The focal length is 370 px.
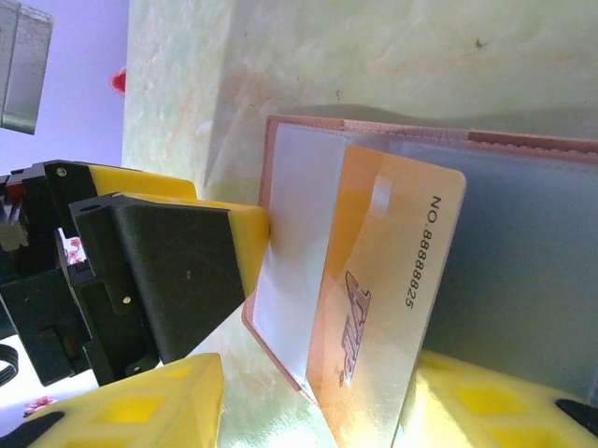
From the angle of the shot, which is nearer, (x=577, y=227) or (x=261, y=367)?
(x=577, y=227)

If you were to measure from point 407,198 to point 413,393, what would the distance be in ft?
0.140

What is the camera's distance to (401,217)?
8.3cm

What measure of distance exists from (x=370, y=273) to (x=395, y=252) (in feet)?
0.038

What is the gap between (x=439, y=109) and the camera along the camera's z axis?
3.89 inches

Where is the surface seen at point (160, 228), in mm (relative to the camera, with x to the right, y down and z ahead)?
(-44, 1, 113)

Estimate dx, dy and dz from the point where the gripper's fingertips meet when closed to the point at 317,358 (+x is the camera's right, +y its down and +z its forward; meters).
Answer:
(0.003, 0.008, 0.026)

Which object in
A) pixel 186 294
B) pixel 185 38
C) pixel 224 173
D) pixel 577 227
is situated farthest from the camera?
pixel 185 38

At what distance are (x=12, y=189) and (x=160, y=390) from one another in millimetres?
127

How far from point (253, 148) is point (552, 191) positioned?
0.451 ft

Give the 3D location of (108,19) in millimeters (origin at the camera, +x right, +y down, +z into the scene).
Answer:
(-266, -284, 497)

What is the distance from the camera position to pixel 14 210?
130mm

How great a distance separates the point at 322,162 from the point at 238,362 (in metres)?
0.127

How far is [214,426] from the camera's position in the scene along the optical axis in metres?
0.087

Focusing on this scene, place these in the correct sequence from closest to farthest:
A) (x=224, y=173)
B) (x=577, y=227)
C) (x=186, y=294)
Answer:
(x=577, y=227)
(x=186, y=294)
(x=224, y=173)

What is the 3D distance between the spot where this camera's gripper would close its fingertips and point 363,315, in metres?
0.019

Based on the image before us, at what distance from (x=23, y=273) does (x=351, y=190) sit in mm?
108

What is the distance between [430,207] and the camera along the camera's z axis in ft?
0.244

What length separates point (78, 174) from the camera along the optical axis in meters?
0.196

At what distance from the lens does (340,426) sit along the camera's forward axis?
0.340ft

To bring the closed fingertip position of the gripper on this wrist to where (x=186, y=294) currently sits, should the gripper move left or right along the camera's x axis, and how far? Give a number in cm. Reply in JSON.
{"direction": "left", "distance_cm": 4.1}

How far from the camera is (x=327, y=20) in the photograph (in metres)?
0.137

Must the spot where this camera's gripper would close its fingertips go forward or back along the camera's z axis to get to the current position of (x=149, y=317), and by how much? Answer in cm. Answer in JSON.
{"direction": "forward", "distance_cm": 2.8}

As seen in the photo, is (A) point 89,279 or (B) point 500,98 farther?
(A) point 89,279

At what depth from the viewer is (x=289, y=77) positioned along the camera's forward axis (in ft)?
0.520

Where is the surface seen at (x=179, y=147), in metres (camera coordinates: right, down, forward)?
(-0.095, -0.061, 0.283)

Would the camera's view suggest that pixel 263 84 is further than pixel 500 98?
Yes
